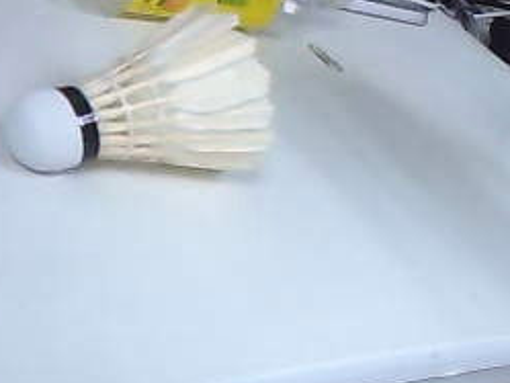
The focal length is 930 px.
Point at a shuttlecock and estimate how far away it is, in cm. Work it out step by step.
Pixel: (187, 103)
Endpoints: (37, 91), (268, 88)
Apparent size = sqrt((268 - 37)^2 + (91 - 88)^2) = 231 px
True size ≈ 7.8 cm
Depth = focal length * true size / apparent size = 930 * 7.8 / 231 = 31.4 cm
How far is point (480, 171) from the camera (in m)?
0.495
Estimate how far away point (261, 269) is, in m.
0.330
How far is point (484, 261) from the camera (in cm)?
41.2
